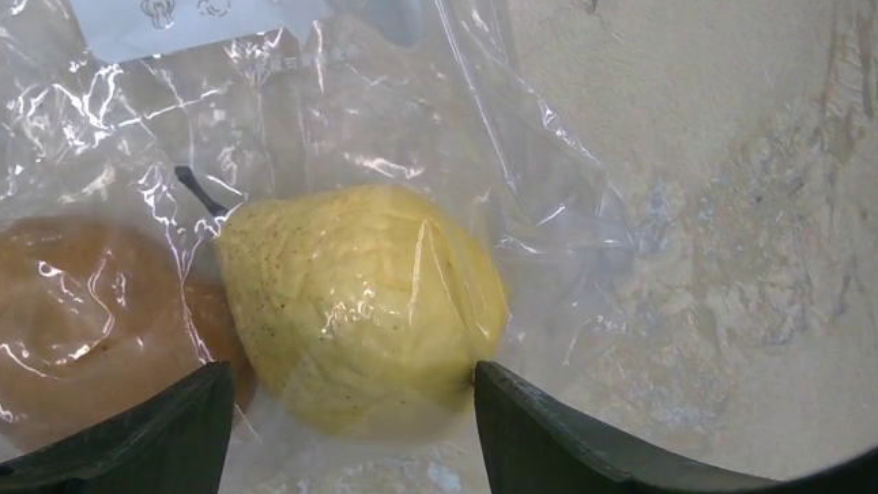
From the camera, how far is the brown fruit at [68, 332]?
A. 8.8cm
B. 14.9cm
B. 14.9cm
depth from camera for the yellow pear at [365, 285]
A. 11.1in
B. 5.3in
B. 5.3in
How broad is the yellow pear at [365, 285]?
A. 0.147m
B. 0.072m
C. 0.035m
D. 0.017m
B. 0.072m
